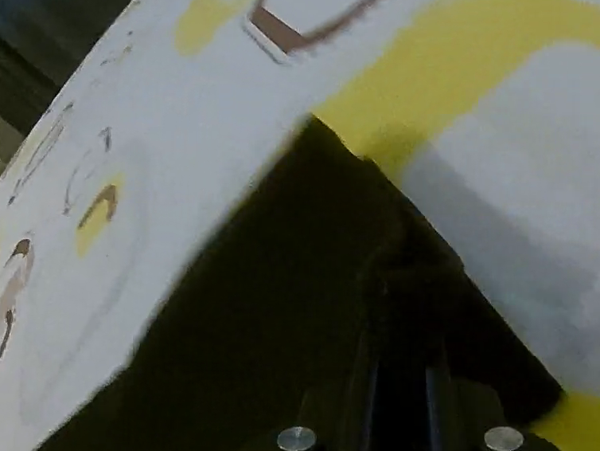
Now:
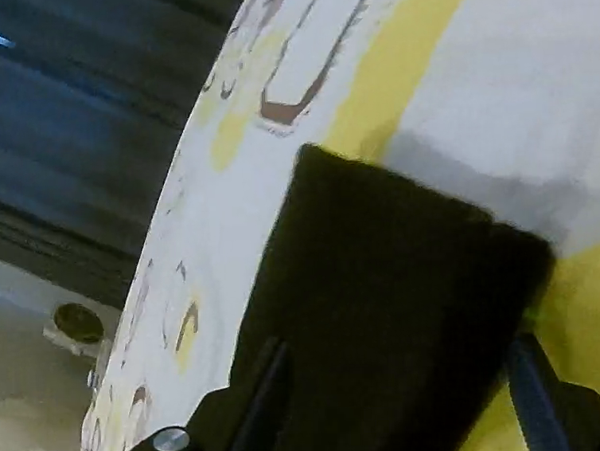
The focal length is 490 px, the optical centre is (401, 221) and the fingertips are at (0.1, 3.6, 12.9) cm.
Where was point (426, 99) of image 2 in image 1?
[471, 136]
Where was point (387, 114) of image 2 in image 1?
[417, 121]
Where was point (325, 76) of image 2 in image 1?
[346, 24]
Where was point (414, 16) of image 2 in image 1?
[479, 25]
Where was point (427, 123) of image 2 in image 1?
[465, 164]
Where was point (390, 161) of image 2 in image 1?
[408, 182]
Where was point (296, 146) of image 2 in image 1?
[292, 91]
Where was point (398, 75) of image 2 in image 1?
[442, 83]
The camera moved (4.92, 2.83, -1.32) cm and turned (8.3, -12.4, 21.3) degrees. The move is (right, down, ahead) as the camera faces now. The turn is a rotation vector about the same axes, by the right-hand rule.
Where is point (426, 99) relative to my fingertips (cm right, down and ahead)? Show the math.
Same point in image 1: (471, 136)
Lens distortion: small
With the camera's turn undone = (471, 136) rotated by (-8.3, 12.4, -21.3) degrees = (555, 164)
Shift in x = 555 - 426 = 129 px
Pixels from centre = 555 - 401 = 154 px
Depth = (focal length × move right - pixels from centre × move ahead) / shift = (490 × 4.92 - 154 × (-1.32)) / 129 = (2410.8 - (-203.28)) / 129 = 2614.08 / 129 = 20.3 cm
Right of the camera = (x - centre x) × depth / focal length = (426 - 401) × 20.3 / 490 = 1.0 cm
Down from the camera = (y - centre y) × depth / focal length = (99 - 221) × 20.3 / 490 = -5.1 cm
From the fingertips = (right, down, depth) - fingertips = (1.0, -5.1, 20.3) - (0.1, 3.6, 12.9) = (0.9, -8.7, 7.4) cm
If I closed now, would that point be between the fingertips? no
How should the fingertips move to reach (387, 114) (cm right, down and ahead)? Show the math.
Same point in image 1: (417, 121)
Lens distortion: small
With the camera's turn undone = (417, 121) rotated by (-8.3, 12.4, -21.3) degrees = (497, 172)
Shift in x = 497 - 387 = 110 px
Pixels from centre = 497 - 401 = 96 px
Depth = (focal length × move right - pixels from centre × move ahead) / shift = (490 × 4.92 - 96 × (-1.32)) / 110 = (2410.8 - (-126.72)) / 110 = 2537.52 / 110 = 23.1 cm
Right of the camera = (x - centre x) × depth / focal length = (387 - 401) × 23.1 / 490 = -0.7 cm
Down from the camera = (y - centre y) × depth / focal length = (114 - 221) × 23.1 / 490 = -5.0 cm
From the fingertips = (right, down, depth) - fingertips = (-0.7, -5.0, 23.1) - (0.1, 3.6, 12.9) = (-0.8, -8.6, 10.2) cm
If I closed now, would that point be between the fingertips? no
